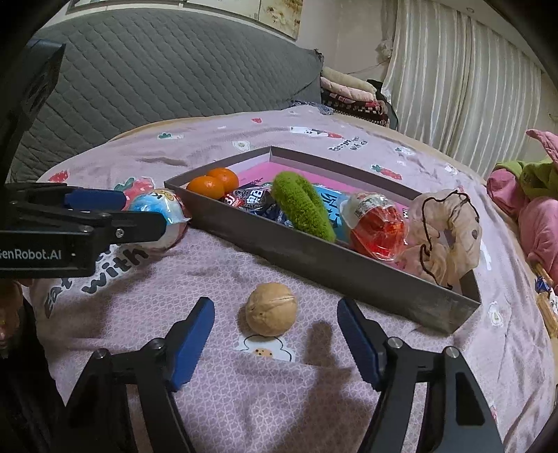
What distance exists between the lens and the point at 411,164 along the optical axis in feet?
1.68

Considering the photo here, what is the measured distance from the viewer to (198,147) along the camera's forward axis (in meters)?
0.38

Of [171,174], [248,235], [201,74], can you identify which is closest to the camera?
[248,235]

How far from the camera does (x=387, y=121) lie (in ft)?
5.73

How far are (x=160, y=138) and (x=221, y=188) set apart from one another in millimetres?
394

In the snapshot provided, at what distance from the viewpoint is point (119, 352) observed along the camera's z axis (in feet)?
0.30

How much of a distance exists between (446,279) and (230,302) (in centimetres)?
16.8

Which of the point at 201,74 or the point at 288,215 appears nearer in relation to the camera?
the point at 288,215

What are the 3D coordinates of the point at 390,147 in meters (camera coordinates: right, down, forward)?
(0.388, -0.328, 0.606)

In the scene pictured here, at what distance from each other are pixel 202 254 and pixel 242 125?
21.29 inches

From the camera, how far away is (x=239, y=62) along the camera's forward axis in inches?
30.04

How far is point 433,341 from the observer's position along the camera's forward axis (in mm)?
116

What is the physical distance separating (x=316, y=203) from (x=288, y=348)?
0.13 m

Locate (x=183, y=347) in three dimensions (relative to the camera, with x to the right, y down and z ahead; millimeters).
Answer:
(-36, 40, 71)

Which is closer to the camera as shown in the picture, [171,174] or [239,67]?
[171,174]

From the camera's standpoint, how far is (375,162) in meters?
0.46

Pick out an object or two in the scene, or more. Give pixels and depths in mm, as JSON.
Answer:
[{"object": "bedsheet", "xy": [216, 264], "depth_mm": 162}]

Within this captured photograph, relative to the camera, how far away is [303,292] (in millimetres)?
148
